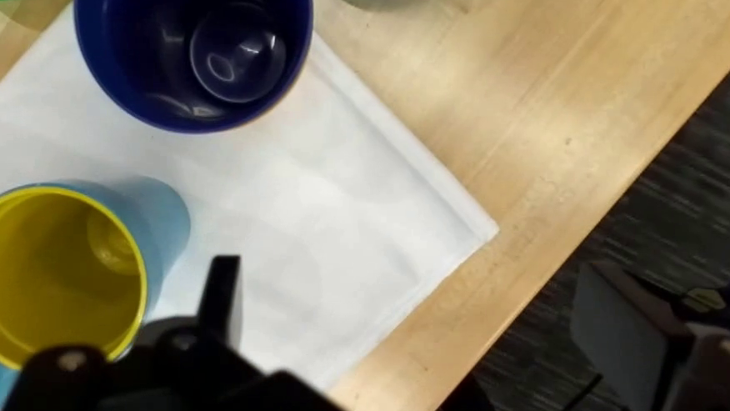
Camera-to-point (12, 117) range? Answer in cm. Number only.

38.4

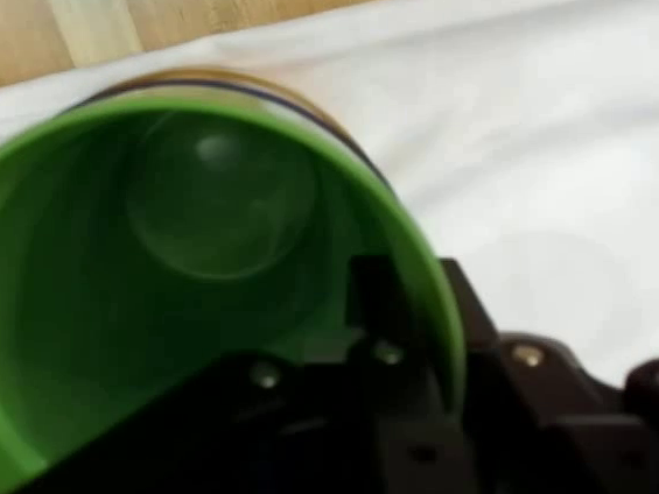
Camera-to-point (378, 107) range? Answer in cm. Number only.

33.0

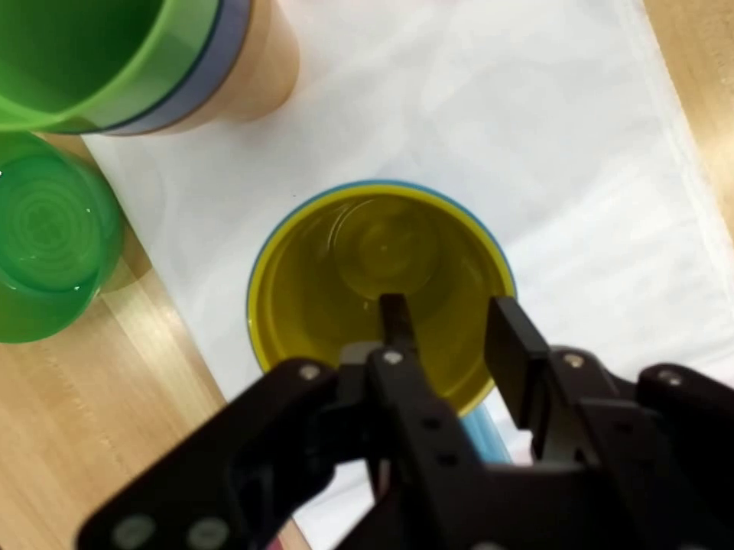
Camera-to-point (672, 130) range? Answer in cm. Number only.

31.0

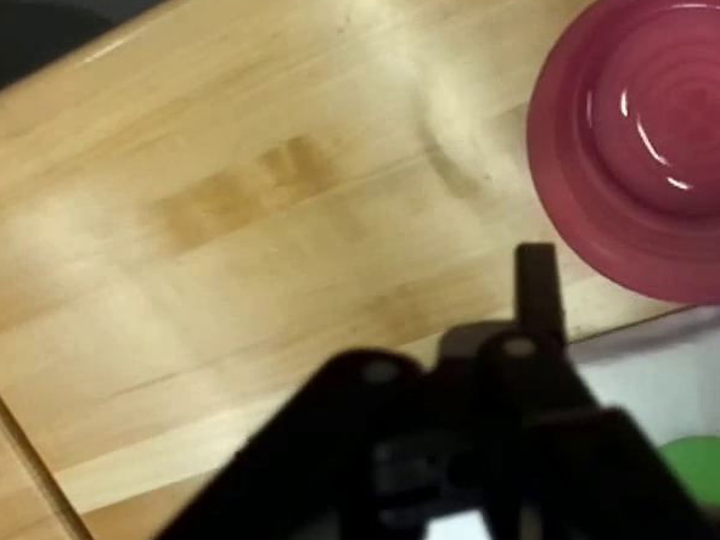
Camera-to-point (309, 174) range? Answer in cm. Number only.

40.0

